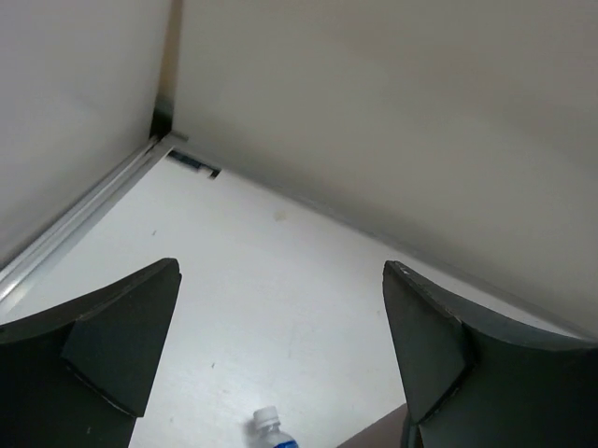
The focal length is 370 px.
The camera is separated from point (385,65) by 0.577m.
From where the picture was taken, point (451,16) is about 0.507m away.
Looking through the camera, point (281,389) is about 0.524m away.
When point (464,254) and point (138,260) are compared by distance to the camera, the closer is point (138,260).
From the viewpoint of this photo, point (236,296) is 0.595m away.
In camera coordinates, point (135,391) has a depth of 0.109m.
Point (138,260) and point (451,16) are 0.587m apart.
